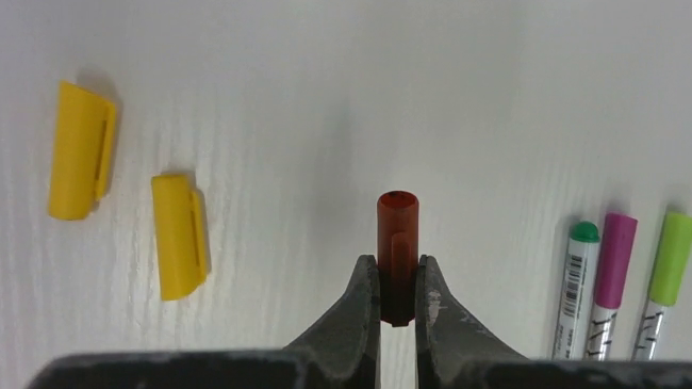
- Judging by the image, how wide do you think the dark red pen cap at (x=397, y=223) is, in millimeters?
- About 11 mm, judging by the image.
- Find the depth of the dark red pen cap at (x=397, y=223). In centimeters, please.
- Close to 11.8 cm.
